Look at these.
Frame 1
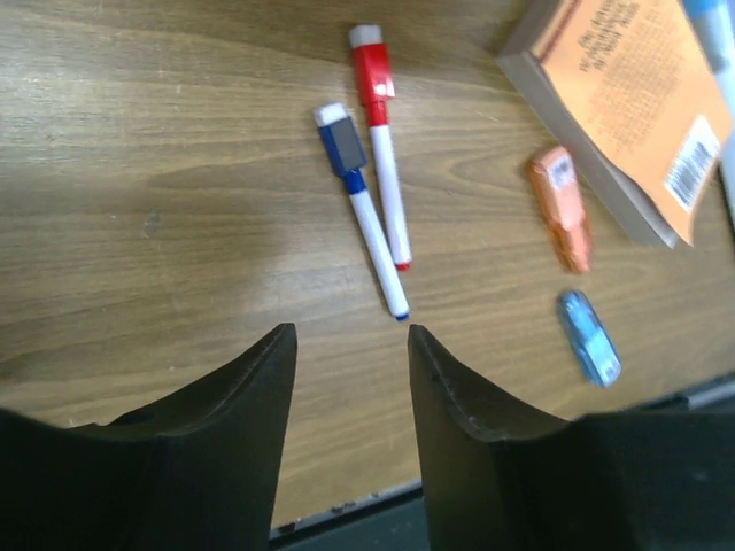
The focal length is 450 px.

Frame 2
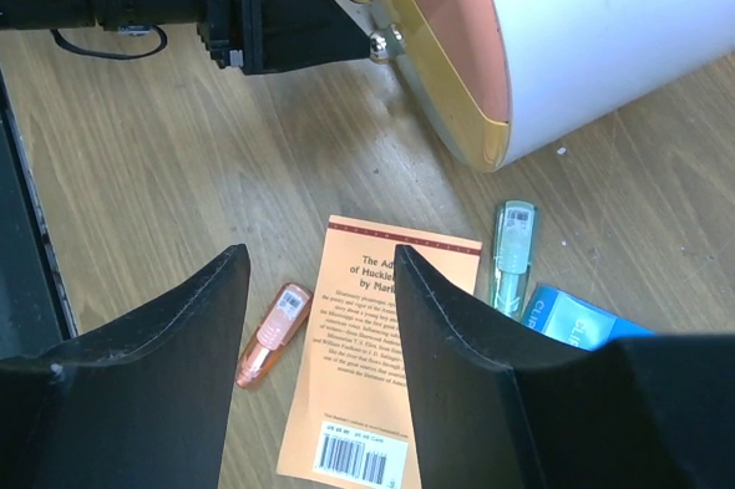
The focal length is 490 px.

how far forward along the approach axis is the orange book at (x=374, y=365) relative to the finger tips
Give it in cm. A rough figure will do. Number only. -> 4
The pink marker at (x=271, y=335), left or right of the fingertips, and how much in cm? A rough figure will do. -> left: 4
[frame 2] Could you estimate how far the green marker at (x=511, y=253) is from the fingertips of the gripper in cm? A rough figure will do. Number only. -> 22
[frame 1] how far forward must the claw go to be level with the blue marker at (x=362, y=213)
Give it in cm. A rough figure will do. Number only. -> 8
